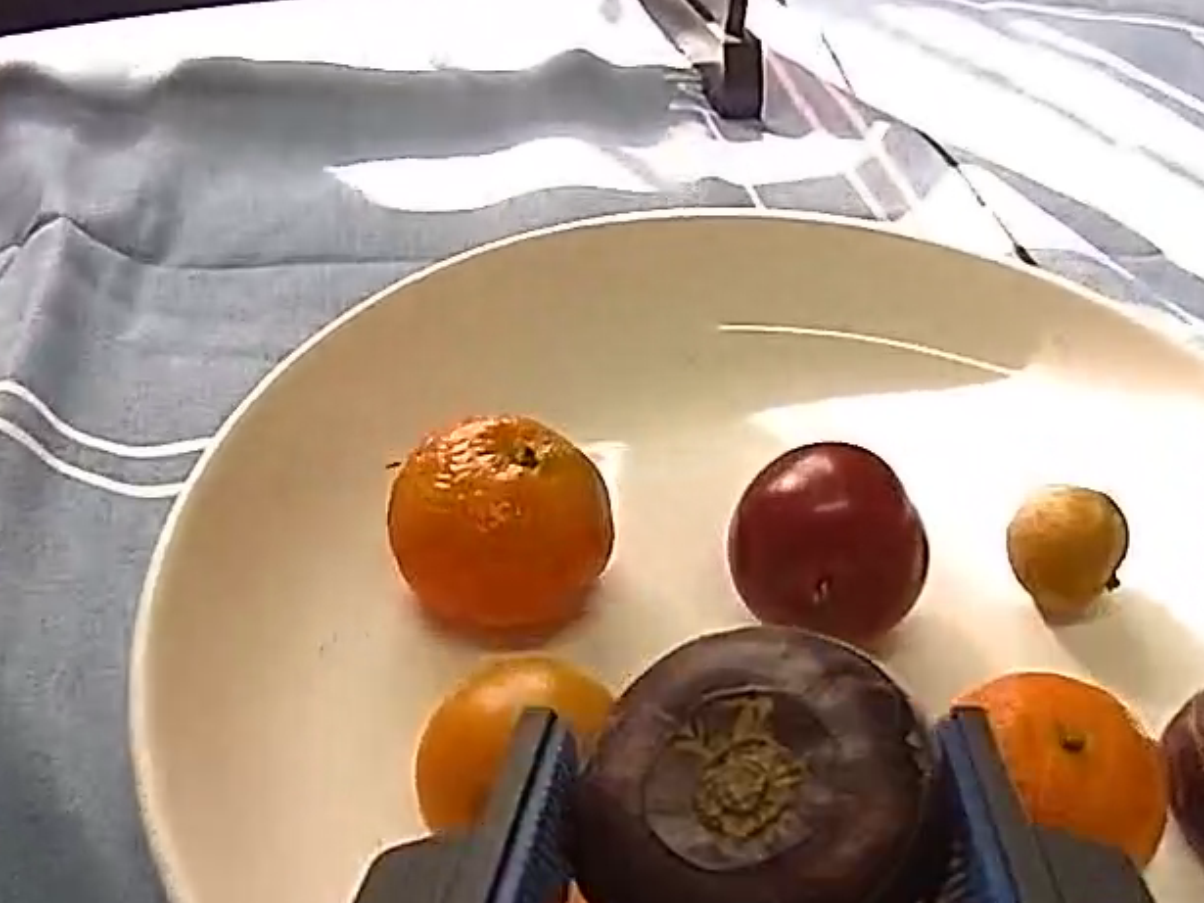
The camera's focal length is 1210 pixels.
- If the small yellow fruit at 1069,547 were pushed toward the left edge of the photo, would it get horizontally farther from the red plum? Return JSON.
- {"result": "no"}
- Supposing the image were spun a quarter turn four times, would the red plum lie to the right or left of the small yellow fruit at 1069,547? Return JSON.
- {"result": "left"}
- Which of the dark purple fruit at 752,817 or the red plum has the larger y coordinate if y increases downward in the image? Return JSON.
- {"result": "the dark purple fruit"}
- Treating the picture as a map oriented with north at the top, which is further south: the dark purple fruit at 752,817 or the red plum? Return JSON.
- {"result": "the dark purple fruit"}
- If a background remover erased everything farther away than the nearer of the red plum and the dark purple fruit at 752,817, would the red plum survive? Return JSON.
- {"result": "no"}
